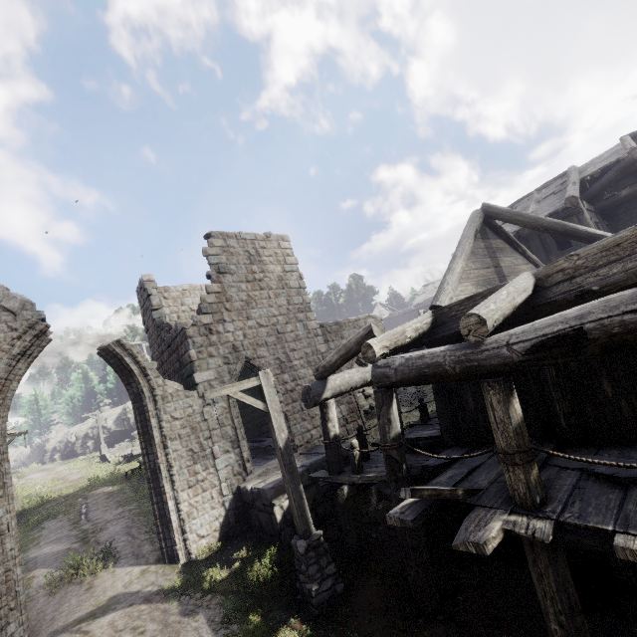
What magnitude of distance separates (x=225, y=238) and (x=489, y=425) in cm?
1190

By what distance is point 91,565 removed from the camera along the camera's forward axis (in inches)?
380

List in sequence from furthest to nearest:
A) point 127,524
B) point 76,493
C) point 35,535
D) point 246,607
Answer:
point 76,493 → point 35,535 → point 127,524 → point 246,607

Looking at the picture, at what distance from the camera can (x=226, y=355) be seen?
39.4 ft

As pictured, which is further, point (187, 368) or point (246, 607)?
point (187, 368)

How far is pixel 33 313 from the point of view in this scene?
9.13 metres

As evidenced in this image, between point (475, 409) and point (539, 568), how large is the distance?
3.17 m

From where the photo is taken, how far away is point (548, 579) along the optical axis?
397 cm

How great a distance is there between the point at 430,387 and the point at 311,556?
1457 cm

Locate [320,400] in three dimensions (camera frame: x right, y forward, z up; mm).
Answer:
(61, 7824, -2017)

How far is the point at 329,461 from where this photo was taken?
783 centimetres

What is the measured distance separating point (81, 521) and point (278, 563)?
1236cm

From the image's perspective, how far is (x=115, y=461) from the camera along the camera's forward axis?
27922 mm

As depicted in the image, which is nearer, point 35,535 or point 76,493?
point 35,535

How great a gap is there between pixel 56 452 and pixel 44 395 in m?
25.0

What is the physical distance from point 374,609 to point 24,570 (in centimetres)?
1266

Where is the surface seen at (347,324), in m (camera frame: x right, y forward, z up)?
(1.65, 17.89, -0.36)

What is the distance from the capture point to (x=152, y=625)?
683 cm

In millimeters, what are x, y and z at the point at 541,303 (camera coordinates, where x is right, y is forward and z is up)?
(3933, 5605, 272)

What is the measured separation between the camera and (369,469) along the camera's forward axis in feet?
23.5

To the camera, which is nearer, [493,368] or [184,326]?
[493,368]

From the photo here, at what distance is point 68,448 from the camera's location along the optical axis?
43750 millimetres

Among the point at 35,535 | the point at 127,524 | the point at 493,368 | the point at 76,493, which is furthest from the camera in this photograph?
the point at 76,493
